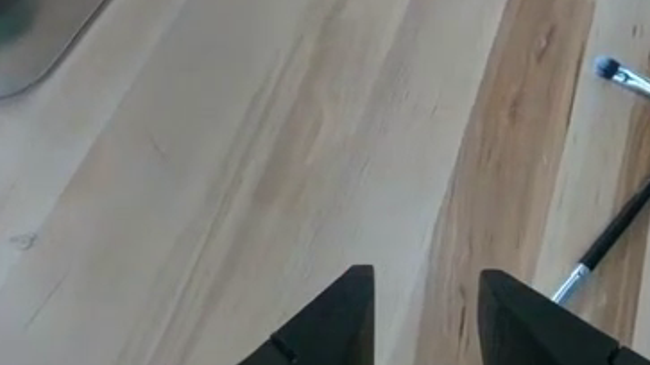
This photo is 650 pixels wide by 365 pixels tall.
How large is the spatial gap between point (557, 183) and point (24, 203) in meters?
0.208

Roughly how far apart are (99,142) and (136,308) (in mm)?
68

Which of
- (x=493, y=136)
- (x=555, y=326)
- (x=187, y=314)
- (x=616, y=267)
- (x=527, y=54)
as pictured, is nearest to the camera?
(x=555, y=326)

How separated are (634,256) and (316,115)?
0.145m

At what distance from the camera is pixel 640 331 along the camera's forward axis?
21.5 centimetres

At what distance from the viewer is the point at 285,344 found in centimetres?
7.4

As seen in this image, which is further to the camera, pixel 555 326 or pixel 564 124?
pixel 564 124

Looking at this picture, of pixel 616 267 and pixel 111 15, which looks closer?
pixel 616 267

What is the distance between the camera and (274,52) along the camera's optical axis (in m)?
0.255

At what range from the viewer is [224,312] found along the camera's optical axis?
0.207 metres

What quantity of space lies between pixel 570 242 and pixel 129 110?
0.185 m

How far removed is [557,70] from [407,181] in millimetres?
97

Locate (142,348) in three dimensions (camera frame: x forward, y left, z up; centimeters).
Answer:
(20.0, 6.1, -5.6)

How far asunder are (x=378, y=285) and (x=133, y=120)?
0.115 meters

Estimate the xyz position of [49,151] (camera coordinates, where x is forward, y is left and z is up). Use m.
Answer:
(0.227, 0.103, 0.012)

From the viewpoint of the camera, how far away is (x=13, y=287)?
20.5 centimetres

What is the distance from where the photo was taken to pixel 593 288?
0.724 ft

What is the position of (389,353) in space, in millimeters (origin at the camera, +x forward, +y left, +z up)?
(205, -23, -61)

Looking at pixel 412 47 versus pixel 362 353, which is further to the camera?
pixel 412 47

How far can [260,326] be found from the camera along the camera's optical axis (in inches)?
8.09

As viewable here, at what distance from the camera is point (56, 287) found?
0.676ft

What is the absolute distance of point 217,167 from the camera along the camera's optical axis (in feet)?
0.755

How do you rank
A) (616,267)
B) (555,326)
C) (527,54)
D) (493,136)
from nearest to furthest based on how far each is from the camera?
(555,326) < (616,267) < (493,136) < (527,54)
